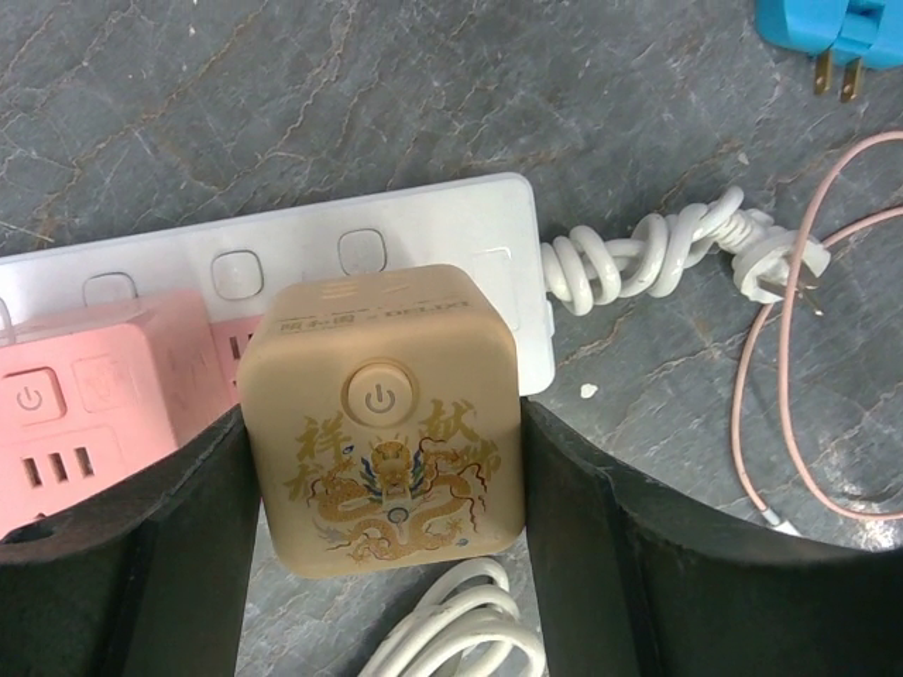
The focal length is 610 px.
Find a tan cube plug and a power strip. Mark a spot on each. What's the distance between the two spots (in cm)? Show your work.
Tan cube plug: at (377, 370), depth ≈ 11.6 cm
Power strip: at (460, 224), depth ≈ 20.5 cm
Difference in the image plane ≈ 5.1 cm
Depth difference = 20.5 − 11.6 = 8.9 cm
Total distance = √(difference in the image plane² + depth difference²) = √(5.1² + 8.9²) = 10.3 cm
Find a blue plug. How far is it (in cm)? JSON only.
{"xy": [859, 34], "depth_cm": 22.2}
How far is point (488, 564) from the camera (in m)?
0.252
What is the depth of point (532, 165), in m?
0.235
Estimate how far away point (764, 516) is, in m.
0.267
